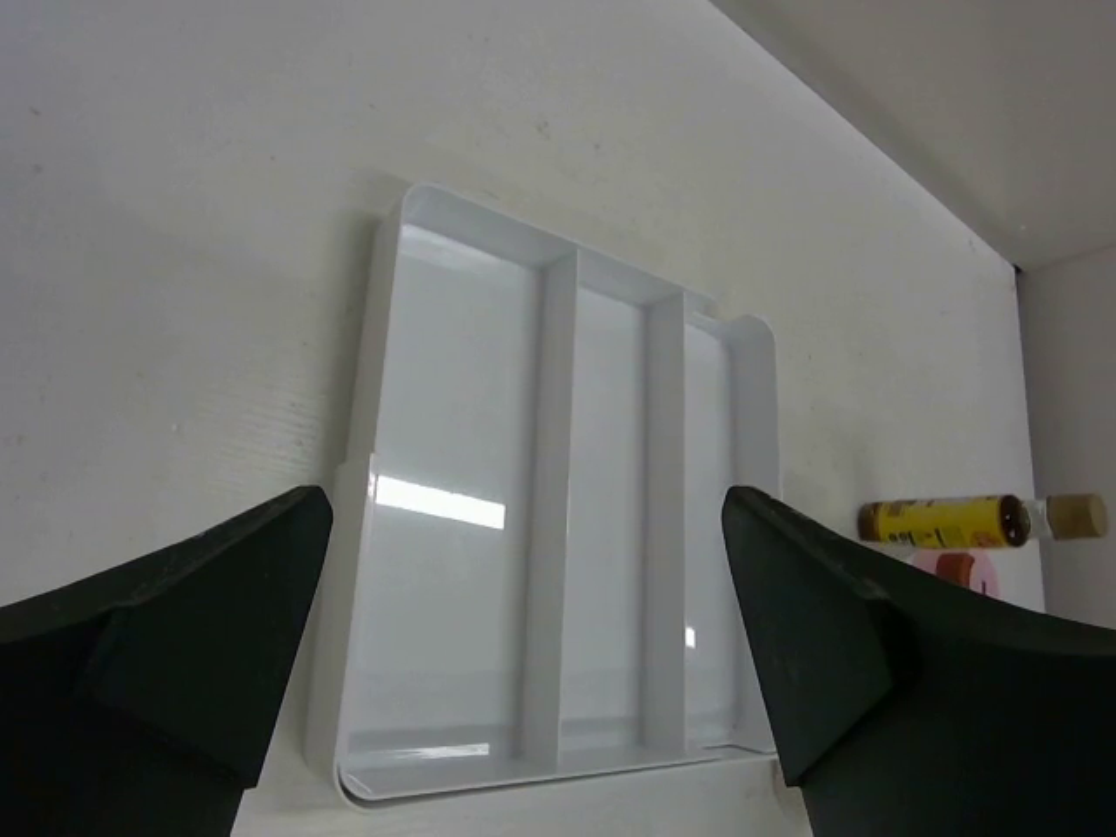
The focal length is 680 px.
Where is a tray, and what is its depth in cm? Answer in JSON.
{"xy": [529, 619], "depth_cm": 34.3}
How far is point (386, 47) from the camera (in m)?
0.36
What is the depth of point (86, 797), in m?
0.07
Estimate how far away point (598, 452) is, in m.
0.39
